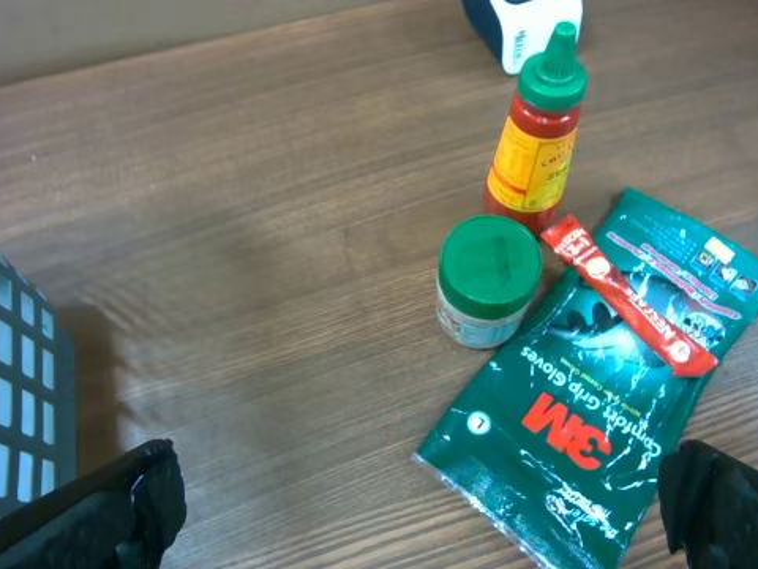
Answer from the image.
Query: If the gripper were to line up with the red strip near (682, 353), would it shift left or right?
Result: right
Query: The green lid near (488, 266): still ahead of the fingertips after they advance 31 centimeters in the direction they face? Answer yes or no.
Result: No.
Query: Tell me whether the green pouch near (548, 441) sits left of the fingers. Answer yes or no.
Result: No.
Query: State whether the green lid near (488, 266) appears left or right of the gripper.
Result: right
Query: left or right of the jaws: the bottle near (525, 187)
Result: right
Query: Where along the depth axis is the green pouch near (548, 441), counting from the camera? I need it in centimetres. No need to be exact. Digits only.
Result: 34
